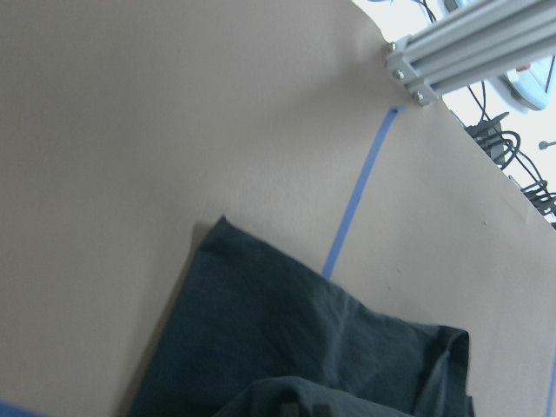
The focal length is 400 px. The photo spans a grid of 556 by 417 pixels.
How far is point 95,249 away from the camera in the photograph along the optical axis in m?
0.25

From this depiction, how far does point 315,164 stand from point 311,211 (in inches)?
1.62

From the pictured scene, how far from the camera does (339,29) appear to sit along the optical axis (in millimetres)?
375

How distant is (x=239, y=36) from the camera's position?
12.54 inches

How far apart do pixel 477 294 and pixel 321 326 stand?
0.747 ft

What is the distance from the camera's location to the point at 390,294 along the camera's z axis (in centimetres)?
37.8

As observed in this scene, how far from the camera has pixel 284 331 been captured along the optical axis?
11.93 inches

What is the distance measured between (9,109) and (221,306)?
180 millimetres

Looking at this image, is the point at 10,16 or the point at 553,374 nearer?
the point at 10,16

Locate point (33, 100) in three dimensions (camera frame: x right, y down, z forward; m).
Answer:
(-0.146, -0.066, 0.239)

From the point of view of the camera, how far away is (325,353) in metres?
0.32

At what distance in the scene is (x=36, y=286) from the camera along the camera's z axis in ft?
0.76

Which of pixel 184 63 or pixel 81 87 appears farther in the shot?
pixel 184 63

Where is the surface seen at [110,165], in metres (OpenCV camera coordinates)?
(-0.107, -0.029, 0.259)

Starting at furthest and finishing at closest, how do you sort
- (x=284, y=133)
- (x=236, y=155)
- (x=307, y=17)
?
(x=307, y=17), (x=284, y=133), (x=236, y=155)

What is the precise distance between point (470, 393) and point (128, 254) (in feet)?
1.26

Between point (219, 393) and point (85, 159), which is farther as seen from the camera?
point (219, 393)

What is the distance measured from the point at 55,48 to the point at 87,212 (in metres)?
0.10

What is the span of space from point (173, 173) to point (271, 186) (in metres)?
0.08

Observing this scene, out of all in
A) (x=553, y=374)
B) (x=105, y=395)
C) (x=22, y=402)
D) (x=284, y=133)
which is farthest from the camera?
(x=553, y=374)

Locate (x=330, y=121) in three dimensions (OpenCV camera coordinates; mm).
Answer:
(46, -80, 360)

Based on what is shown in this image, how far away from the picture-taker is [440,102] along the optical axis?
0.44 metres

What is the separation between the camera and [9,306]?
0.22m
